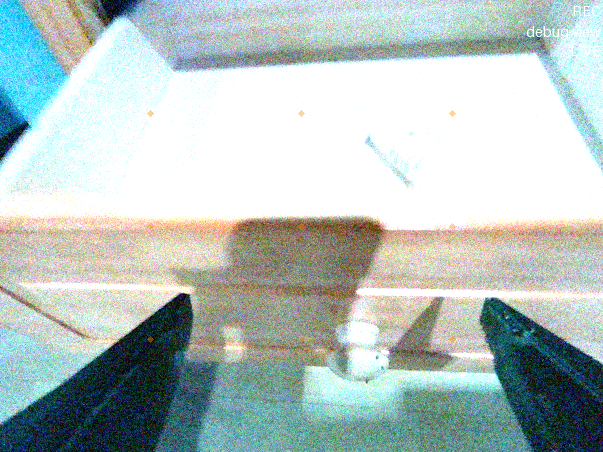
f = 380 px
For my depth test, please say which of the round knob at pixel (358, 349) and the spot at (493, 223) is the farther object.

The round knob at pixel (358, 349)

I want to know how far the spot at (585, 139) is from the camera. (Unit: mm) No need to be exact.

248 millimetres

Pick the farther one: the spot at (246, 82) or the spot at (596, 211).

The spot at (246, 82)

